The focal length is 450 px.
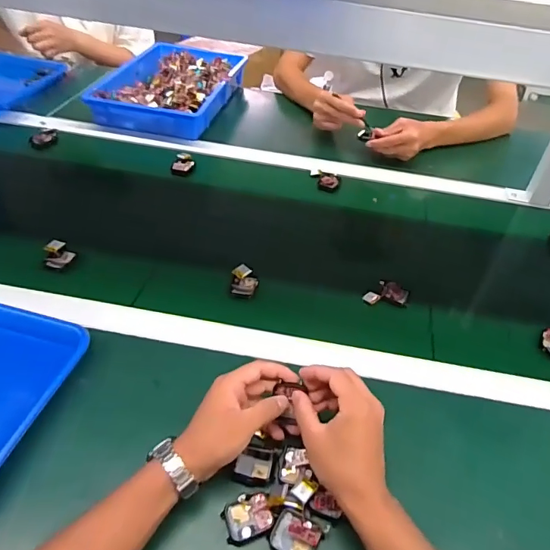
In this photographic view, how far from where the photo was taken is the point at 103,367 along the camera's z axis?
549mm

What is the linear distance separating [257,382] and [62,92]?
85.6 cm

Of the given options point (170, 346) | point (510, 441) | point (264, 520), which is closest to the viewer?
point (264, 520)

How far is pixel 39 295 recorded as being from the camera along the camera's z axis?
0.908 m

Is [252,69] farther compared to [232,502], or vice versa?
[252,69]

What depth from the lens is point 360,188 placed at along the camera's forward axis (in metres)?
0.833

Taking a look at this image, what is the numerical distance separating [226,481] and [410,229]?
1.807 feet

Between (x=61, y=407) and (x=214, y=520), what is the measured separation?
209 millimetres

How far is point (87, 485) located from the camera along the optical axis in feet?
1.718

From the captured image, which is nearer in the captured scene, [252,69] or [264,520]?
[264,520]

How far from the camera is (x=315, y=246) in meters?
0.886

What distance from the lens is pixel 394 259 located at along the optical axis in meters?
0.850

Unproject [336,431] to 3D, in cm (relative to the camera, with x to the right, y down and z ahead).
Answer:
(5.8, 14.1, 41.6)

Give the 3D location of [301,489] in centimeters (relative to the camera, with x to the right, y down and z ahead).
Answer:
(2.8, 20.7, 45.2)

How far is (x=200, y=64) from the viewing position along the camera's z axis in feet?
3.404

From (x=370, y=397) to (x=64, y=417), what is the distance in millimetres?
335

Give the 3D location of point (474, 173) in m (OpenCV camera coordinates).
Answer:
(0.450, -0.230, 0.964)

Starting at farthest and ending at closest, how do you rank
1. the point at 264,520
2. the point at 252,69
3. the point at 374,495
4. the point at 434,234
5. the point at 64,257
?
1. the point at 252,69
2. the point at 434,234
3. the point at 64,257
4. the point at 264,520
5. the point at 374,495

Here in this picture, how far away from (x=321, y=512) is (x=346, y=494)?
0.066 meters

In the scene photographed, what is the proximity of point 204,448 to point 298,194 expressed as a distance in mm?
542

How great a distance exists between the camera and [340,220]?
864 mm

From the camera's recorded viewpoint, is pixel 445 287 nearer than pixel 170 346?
No

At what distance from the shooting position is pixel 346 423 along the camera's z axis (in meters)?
0.413
